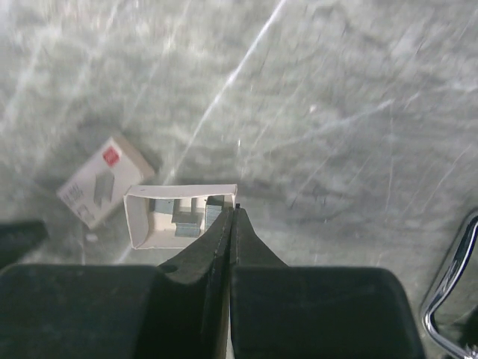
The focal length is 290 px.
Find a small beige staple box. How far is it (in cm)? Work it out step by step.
Pixel: (95, 190)
Edge pixels: (74, 213), (137, 150)
Apparent size = √((137 − 74)² + (213 − 150)²) = 89 px
Actual size ≈ 5.4 cm
Distance from the camera = focal length × actual size ÷ apparent size = 290 × 5.4 ÷ 89 = 17.6 cm
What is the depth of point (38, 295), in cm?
3.2
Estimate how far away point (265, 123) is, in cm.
17.7
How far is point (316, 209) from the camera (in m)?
0.19
